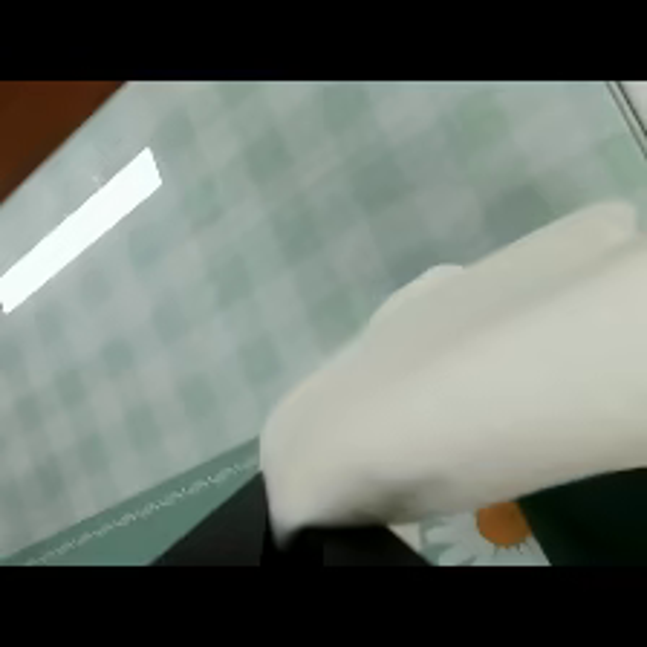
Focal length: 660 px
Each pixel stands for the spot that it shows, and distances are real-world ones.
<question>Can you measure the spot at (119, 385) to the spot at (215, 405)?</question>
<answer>4.8 in</answer>
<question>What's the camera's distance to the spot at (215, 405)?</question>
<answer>24.0 in</answer>
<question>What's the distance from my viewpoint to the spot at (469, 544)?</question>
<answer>18.9 in</answer>
